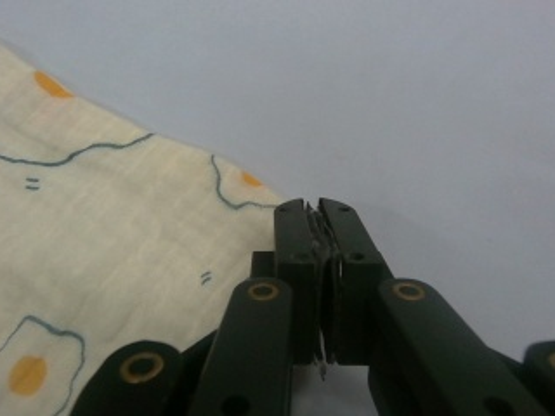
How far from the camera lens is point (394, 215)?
118 millimetres

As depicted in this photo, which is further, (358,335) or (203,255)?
(203,255)

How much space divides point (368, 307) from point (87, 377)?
80 millimetres

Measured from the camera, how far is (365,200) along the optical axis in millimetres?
121

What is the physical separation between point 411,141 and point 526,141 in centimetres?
3.9

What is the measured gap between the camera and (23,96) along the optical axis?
0.143 m

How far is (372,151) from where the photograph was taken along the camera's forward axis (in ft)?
0.418

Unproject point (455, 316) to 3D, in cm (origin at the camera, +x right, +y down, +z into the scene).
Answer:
(3.0, 1.8, 6.3)

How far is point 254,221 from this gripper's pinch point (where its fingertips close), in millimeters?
18

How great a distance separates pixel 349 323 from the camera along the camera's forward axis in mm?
76

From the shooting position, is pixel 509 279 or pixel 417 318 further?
pixel 509 279

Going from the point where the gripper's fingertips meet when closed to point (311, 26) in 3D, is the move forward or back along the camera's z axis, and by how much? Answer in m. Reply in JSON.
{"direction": "forward", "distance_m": 0.039}

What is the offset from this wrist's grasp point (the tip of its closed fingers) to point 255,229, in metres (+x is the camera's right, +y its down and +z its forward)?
(-0.016, 0.000, 0.004)

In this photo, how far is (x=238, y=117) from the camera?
13.5 centimetres

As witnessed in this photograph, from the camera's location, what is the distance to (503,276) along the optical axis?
109mm

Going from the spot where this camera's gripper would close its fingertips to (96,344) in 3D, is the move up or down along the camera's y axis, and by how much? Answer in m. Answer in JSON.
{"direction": "down", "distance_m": 0.032}

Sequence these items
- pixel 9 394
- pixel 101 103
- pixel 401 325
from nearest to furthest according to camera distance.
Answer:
pixel 401 325 < pixel 9 394 < pixel 101 103

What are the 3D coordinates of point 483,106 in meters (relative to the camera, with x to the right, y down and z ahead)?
(0.073, -0.036, 0.133)

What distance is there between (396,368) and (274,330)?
0.022m

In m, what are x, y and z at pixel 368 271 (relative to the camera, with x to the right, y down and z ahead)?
(0.018, 0.012, 0.074)

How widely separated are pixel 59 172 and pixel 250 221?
6.9 centimetres

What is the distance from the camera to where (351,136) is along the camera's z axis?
13.0 cm

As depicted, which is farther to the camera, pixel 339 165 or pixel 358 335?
pixel 339 165

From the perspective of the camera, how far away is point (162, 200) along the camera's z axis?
123mm

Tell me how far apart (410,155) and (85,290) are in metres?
0.111

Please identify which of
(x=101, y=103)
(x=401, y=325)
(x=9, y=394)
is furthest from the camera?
(x=101, y=103)

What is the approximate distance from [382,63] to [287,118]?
4.4cm
